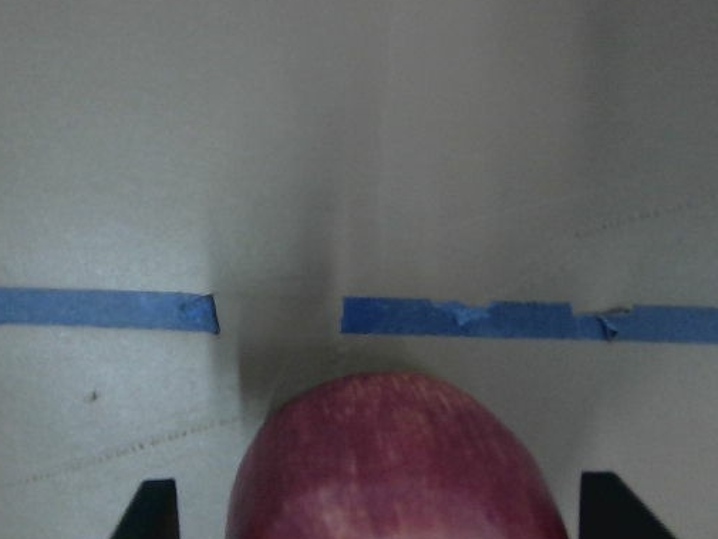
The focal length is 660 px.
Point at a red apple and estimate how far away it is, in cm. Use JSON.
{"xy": [400, 494], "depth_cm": 13.0}
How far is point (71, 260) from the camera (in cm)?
16.9
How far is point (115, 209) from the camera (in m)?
0.166
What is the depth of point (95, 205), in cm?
16.6
